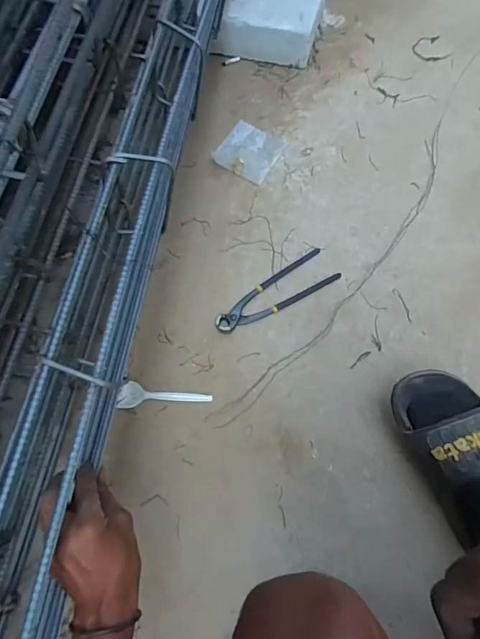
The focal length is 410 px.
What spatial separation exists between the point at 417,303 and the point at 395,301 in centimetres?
3.2

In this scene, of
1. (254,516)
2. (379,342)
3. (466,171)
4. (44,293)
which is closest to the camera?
(44,293)

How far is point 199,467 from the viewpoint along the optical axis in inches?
22.79

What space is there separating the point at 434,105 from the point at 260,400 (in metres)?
0.647

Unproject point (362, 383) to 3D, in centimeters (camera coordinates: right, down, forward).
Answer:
(18.1, 9.4, 60.9)

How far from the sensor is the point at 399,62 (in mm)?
841

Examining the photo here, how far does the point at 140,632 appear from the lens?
0.509 meters

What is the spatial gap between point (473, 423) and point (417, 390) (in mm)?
71

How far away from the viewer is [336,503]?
1.830ft

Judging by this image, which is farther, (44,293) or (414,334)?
(414,334)

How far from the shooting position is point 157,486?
56.9 centimetres

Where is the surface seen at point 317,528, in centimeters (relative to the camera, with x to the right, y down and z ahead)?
(10.2, 27.8, 54.6)

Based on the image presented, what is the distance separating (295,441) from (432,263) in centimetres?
35.8

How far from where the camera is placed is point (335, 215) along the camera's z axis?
2.353ft

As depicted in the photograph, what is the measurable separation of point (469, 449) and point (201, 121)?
0.702 metres

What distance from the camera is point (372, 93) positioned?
81.1cm

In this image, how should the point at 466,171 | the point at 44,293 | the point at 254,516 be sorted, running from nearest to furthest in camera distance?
1. the point at 44,293
2. the point at 254,516
3. the point at 466,171

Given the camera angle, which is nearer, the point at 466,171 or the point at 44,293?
the point at 44,293

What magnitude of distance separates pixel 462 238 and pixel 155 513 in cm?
63.6

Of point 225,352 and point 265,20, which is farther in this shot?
point 265,20

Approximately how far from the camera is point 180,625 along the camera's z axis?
1.681 feet

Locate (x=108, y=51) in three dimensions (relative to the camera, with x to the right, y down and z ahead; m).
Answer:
(-0.159, -0.323, 0.496)

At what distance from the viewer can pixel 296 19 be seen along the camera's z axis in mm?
779
